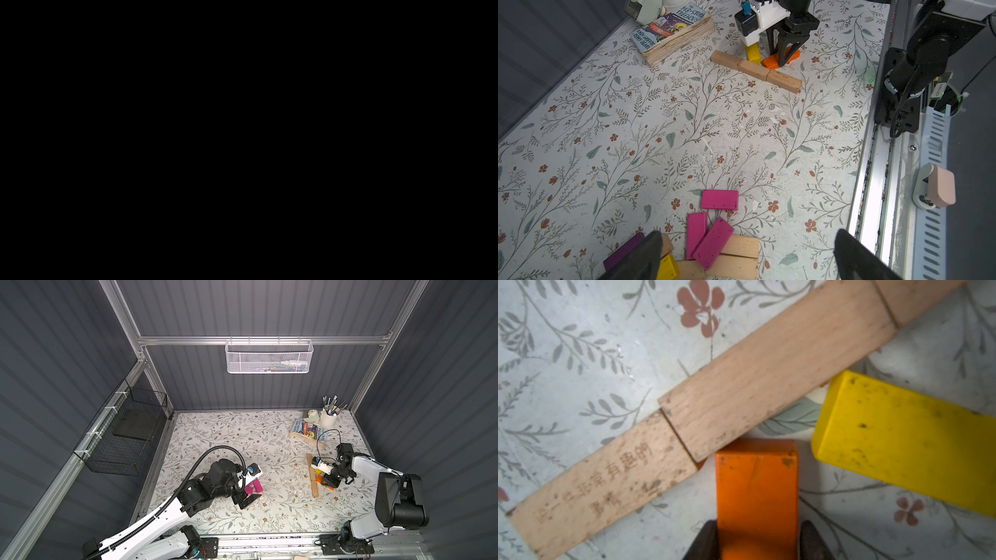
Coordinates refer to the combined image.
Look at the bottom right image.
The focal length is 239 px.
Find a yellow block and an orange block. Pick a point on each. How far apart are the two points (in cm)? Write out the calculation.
Yellow block: pixel (947, 455), depth ~ 7.7 cm
Orange block: pixel (758, 485), depth ~ 8.2 cm
Offset in the image plane ~ 6.2 cm
Depth offset = 8.2 - 7.7 = 0.5 cm
Distance = sqrt(offset in the image plane**2 + depth offset**2) = sqrt(6.2**2 + 0.5**2) = 6.2 cm
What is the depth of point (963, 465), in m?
0.077
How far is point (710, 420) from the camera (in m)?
0.080
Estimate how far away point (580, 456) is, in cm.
10.2
